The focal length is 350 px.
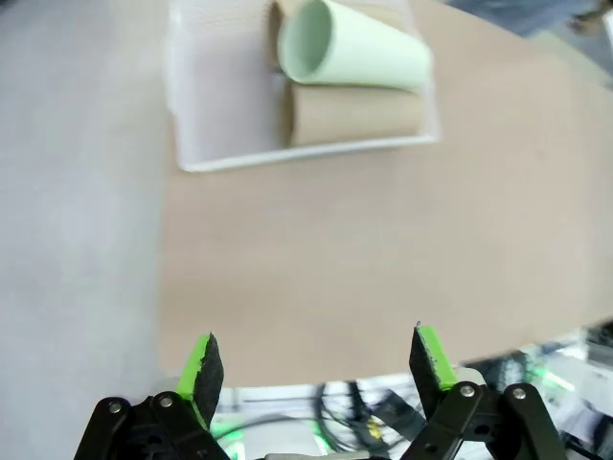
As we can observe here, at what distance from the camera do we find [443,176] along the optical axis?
47.1cm

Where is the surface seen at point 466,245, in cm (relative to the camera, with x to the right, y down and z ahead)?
(24.3, 1.6, 48.7)

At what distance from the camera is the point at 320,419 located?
22.23 inches

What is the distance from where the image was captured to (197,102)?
38.9 centimetres

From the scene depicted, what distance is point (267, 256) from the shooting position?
416 mm

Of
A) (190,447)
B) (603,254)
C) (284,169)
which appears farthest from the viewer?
(603,254)

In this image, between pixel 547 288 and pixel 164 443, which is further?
pixel 547 288

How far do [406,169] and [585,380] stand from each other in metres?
0.814

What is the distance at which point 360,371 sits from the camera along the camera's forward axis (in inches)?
17.87

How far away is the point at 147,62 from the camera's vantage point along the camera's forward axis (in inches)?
20.82

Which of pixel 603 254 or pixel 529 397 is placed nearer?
pixel 529 397

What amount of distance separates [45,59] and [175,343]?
59.5 centimetres

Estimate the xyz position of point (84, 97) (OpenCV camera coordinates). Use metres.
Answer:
(-0.401, -0.249, 0.503)

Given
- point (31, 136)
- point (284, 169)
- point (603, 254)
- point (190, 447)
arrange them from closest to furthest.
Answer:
point (190, 447) → point (284, 169) → point (31, 136) → point (603, 254)

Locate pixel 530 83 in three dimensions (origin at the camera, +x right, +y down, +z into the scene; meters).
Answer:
(0.420, -0.284, 0.512)

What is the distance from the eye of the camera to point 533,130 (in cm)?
51.6

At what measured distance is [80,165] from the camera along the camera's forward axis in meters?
0.508

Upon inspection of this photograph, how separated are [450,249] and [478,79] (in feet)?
0.937

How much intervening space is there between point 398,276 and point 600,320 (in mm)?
649

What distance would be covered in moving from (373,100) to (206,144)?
20.1cm

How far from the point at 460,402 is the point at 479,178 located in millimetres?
480

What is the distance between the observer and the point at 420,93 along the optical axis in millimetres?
391

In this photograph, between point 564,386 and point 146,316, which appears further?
point 564,386
